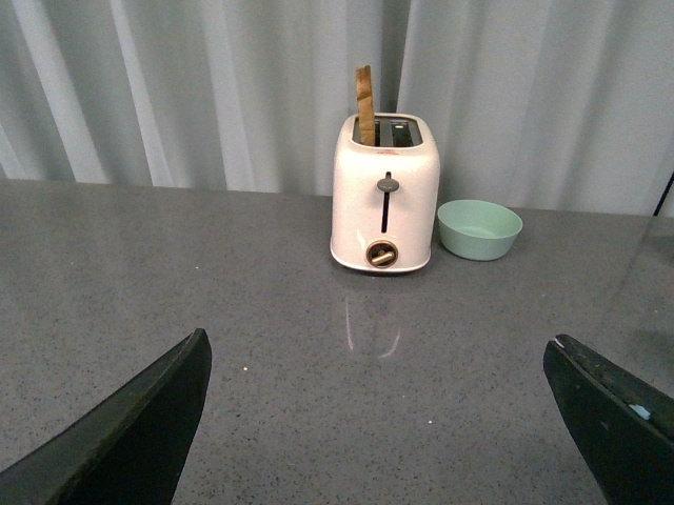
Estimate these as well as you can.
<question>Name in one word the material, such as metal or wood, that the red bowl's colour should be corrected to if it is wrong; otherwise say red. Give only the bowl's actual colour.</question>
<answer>Green</answer>
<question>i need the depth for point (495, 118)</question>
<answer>67.4 centimetres</answer>
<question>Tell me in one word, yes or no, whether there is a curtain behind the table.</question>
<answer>Yes</answer>
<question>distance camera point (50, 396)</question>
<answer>38.6 centimetres</answer>
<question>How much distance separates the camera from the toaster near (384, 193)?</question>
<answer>48.1 centimetres</answer>
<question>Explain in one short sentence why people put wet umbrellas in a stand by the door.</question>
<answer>It keeps the dripping water from wetting the floor.</answer>
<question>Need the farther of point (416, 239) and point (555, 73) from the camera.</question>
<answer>Point (555, 73)</answer>
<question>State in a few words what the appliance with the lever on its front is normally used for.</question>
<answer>Toasting bread</answer>
